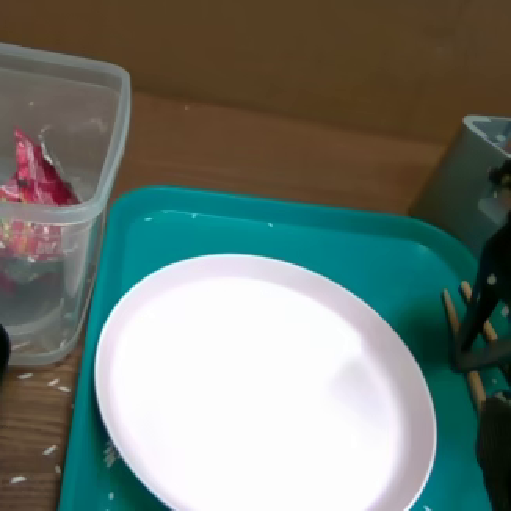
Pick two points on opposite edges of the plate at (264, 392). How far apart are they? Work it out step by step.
Real size: about 18.4 cm
Opposite edges: (96, 382), (425, 382)
Size in pixels = 425 - 96 = 329 px
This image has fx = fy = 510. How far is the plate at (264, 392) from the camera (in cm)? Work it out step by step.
Depth = focal length * real size / size in pixels = 510 * 18.4 / 329 = 28.5 cm
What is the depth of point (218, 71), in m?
0.59
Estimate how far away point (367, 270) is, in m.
0.41
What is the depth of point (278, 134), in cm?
58.5
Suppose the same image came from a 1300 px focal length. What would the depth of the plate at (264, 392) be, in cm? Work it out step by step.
Depth = focal length * real size / size in pixels = 1300 * 18.4 / 329 = 72.7 cm
